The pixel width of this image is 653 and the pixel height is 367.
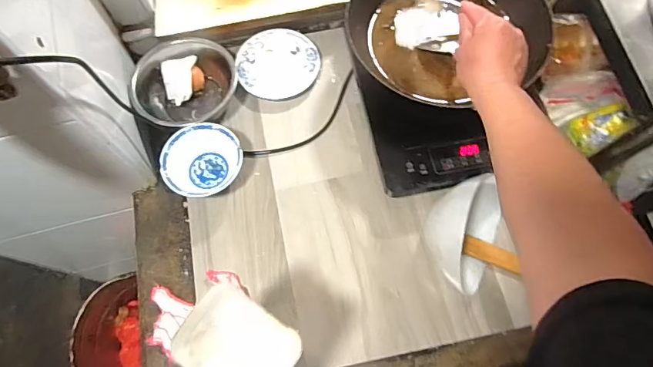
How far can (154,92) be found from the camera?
764 mm

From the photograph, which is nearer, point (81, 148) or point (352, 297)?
point (81, 148)

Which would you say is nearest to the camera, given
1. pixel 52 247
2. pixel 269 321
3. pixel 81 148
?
pixel 269 321

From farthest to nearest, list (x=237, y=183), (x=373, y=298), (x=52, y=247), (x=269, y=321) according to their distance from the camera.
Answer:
(x=52, y=247)
(x=237, y=183)
(x=373, y=298)
(x=269, y=321)

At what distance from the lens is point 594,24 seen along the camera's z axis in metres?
0.650

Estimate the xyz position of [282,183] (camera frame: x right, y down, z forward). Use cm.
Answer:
(-7.3, -0.1, 72.8)

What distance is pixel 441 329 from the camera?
2.079ft

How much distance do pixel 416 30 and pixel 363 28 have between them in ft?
0.286

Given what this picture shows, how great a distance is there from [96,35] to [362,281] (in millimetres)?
565

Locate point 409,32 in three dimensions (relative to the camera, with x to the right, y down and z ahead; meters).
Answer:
(0.133, -0.242, 0.697)

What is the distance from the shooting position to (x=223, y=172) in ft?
2.358

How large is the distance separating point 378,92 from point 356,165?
0.125 metres

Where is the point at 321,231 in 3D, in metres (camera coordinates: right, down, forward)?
(-0.008, 0.077, 0.694)

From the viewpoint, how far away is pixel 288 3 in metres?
0.776

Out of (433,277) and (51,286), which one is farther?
(51,286)

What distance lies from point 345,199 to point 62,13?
47.7 centimetres

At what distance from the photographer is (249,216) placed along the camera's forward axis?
27.94 inches

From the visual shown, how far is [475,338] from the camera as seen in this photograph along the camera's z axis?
63.3 centimetres

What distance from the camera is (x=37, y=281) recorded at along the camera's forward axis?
1.256 m

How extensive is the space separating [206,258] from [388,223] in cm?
29.5

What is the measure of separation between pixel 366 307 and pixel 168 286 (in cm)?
30.8

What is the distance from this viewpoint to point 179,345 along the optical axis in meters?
0.465

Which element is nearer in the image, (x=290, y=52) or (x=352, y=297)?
(x=352, y=297)
